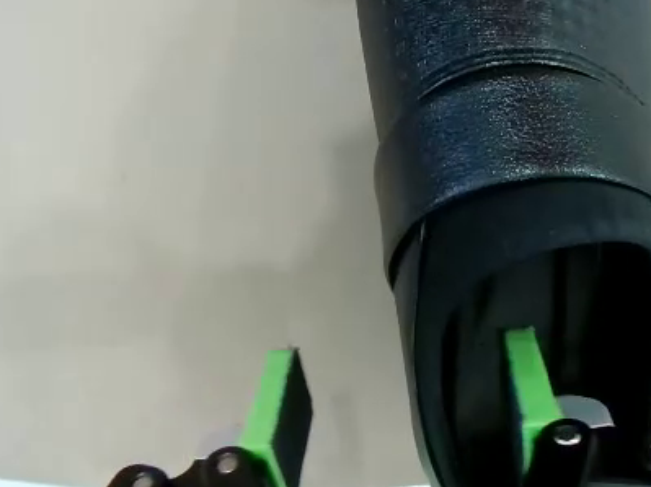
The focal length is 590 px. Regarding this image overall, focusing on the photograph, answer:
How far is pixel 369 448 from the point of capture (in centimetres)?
24.0

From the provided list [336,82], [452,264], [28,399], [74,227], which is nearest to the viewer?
[452,264]

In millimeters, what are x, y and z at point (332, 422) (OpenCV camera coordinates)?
(2, 73, 236)

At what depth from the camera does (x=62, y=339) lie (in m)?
0.233

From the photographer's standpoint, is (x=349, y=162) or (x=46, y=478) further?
(x=46, y=478)

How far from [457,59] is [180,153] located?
0.114 meters

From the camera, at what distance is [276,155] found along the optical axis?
19.5cm

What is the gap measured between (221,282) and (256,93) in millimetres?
70

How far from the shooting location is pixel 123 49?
0.610ft

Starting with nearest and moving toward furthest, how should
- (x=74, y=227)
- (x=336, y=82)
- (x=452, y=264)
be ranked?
(x=452, y=264) → (x=336, y=82) → (x=74, y=227)

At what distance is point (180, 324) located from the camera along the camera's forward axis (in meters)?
0.224

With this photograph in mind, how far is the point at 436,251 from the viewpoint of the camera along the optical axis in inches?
4.09

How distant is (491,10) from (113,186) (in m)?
0.145

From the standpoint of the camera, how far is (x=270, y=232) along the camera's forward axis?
20.6cm

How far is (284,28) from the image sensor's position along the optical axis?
18.0 centimetres

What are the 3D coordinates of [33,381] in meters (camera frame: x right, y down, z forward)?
(-0.133, 0.064, 0.243)

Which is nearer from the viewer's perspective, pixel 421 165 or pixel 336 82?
pixel 421 165

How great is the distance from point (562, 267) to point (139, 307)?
0.160 metres

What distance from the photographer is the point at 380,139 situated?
4.82 inches

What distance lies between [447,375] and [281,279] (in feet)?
0.335

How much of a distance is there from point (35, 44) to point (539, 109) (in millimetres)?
174

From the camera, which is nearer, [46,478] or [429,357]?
[429,357]

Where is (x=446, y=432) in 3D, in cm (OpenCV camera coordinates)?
(2.6, 4.2, 12.5)
